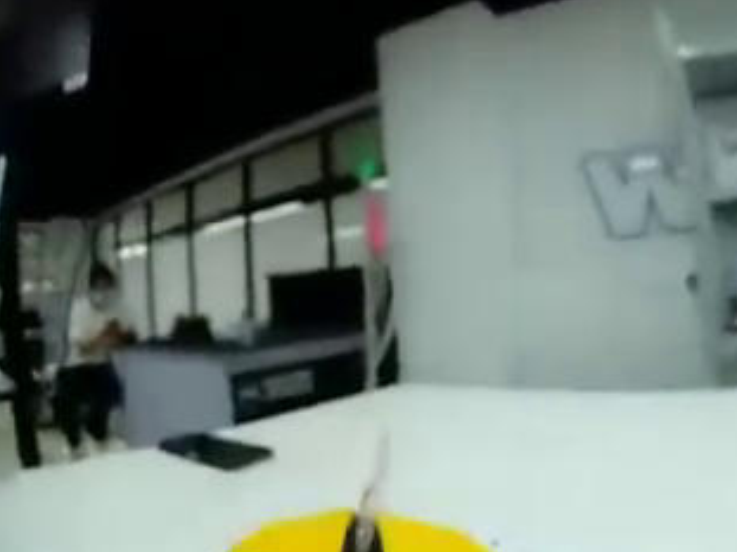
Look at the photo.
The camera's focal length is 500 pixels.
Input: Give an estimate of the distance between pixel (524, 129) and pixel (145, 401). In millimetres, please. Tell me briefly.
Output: The segment joining pixel (524, 129) and pixel (145, 401) has a length of 2515 millimetres.
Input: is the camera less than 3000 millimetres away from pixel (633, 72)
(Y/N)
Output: Y
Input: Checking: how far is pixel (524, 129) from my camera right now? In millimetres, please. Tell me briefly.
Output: Relative to the camera, pixel (524, 129) sits at a depth of 2607 millimetres.
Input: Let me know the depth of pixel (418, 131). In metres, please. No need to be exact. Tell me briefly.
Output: The range from the camera to pixel (418, 131) is 2.84 metres.
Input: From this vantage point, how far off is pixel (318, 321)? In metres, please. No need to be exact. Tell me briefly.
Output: Pixel (318, 321) sits 3.03 metres from the camera.
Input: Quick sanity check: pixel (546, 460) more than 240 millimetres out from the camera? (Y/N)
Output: Y
